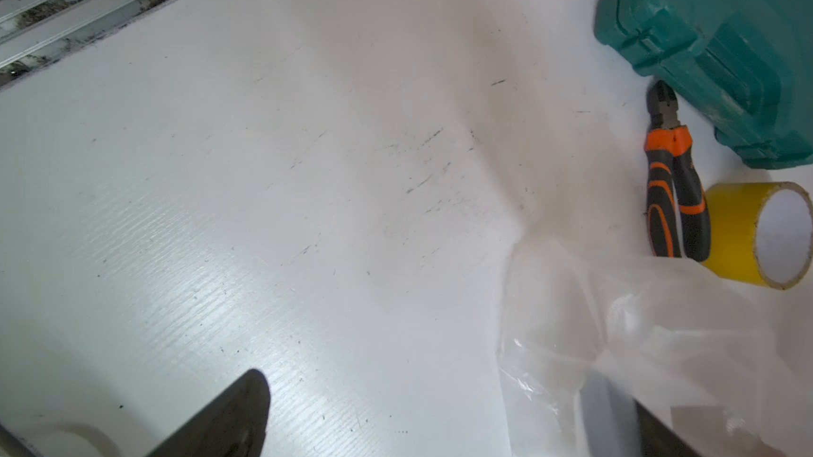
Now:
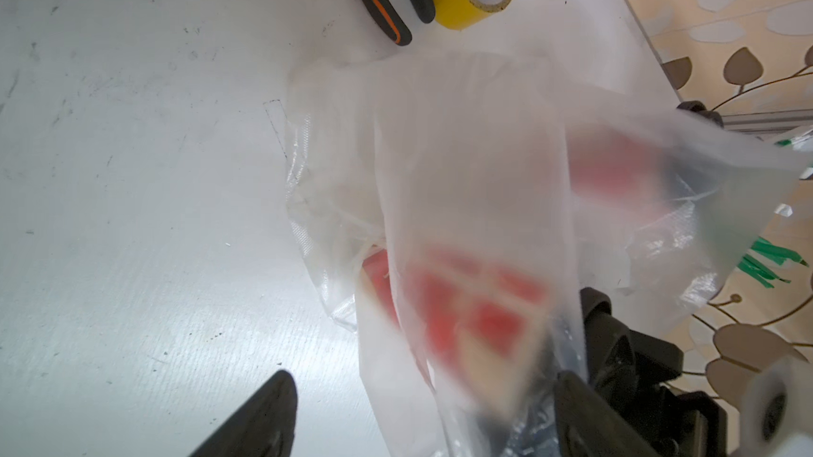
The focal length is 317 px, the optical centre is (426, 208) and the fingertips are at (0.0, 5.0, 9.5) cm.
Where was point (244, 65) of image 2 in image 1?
[546, 228]
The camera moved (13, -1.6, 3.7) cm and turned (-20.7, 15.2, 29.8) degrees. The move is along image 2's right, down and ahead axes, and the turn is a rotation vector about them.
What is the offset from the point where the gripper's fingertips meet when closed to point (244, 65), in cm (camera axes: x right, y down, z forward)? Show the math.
Match in image 1: (546, 228)
Lens distortion: small
Without the rotation = (546, 228) rotated by (20.7, -15.2, -29.8) degrees = (429, 75)
Disparity in x = 429 - 244 = 185 px
Pixels from centre = 429 - 426 = 3 px
Depth = (focal length * move right - pixels from centre * move ahead) / disparity = (317 * 13 - 3 * 3.7) / 185 = (4121 - 11.1) / 185 = 4109.9 / 185 = 22.2 cm
Right of the camera ~ -12.8 cm
Down from the camera ~ -9.4 cm
From the fingertips = (right, down, depth) - fingertips = (-12.8, -9.4, 22.2) - (0.0, 5.0, 9.5) = (-12.8, -14.4, 12.7) cm
Would closing now pinch that exact spot? no
